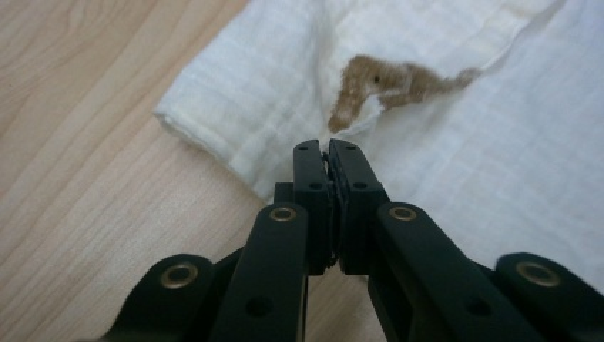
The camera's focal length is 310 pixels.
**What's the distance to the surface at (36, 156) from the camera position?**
12.9 cm, roughly.

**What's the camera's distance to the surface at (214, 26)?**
That's 14.5 cm.

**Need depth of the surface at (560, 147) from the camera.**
That's 12.0 cm.

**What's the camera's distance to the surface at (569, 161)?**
Depth: 11.8 cm.

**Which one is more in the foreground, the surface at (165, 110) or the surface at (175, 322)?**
The nearer one is the surface at (175, 322).

